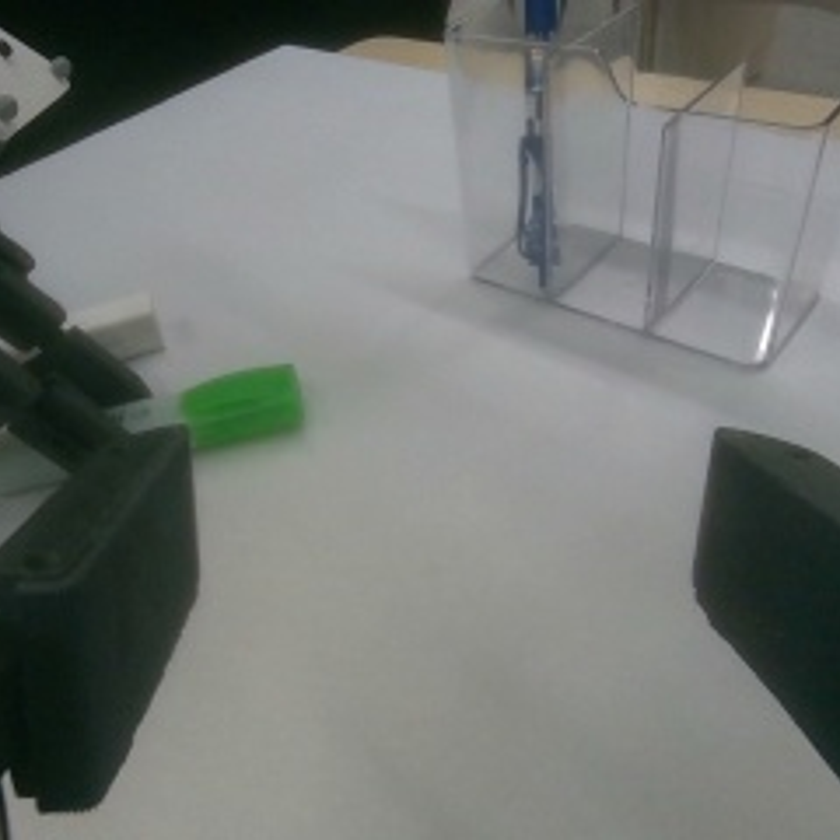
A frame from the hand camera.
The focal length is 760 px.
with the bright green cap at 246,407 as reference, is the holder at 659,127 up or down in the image Up
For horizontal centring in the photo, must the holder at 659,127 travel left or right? Left
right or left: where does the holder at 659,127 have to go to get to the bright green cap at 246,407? Left
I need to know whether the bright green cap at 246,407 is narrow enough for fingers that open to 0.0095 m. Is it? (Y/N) N
